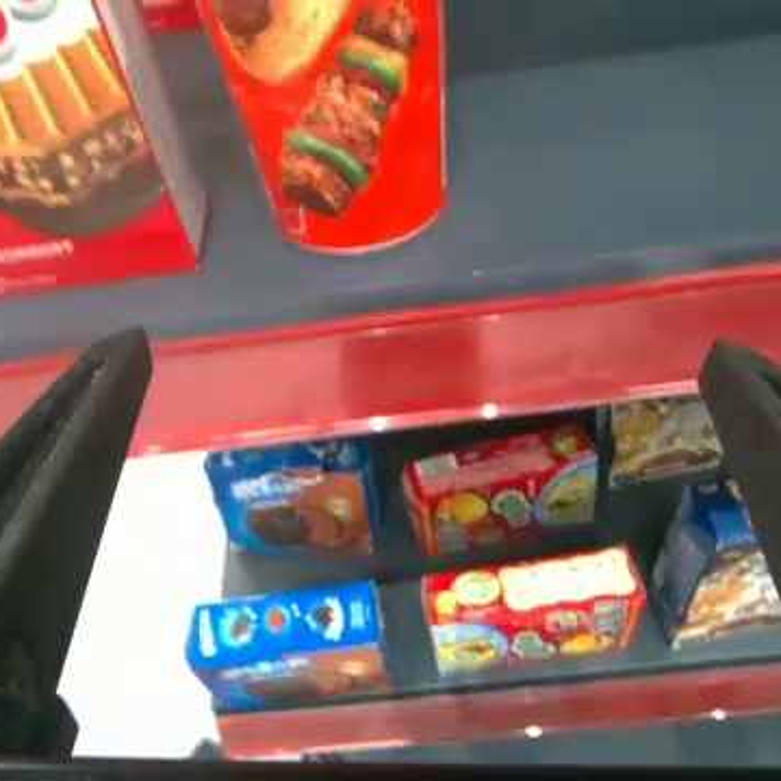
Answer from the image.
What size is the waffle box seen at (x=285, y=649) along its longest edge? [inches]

4.9

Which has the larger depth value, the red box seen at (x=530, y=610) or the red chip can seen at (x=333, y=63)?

red box

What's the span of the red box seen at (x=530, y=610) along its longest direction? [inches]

5.5

